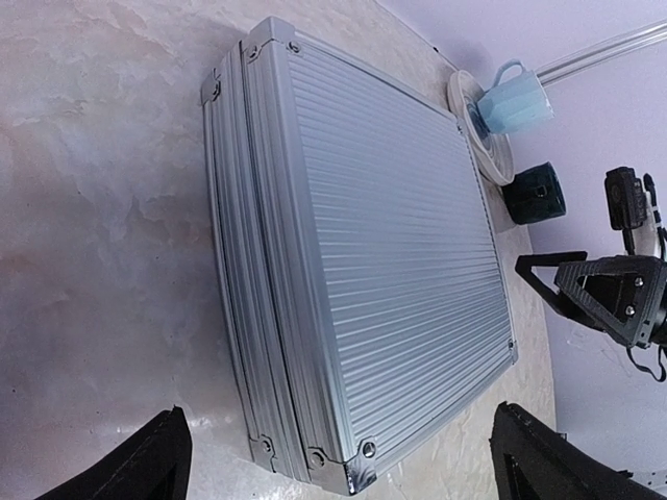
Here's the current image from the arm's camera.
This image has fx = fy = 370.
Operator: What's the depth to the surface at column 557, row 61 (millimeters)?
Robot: Around 593 mm.
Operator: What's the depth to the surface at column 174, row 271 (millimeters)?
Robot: Around 154 mm.
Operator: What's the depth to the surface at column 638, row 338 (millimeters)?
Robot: Around 198 mm.
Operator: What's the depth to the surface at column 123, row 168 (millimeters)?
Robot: Around 145 mm.
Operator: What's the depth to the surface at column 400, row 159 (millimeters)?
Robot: Around 192 mm.
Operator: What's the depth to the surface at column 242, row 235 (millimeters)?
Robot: Around 150 mm.
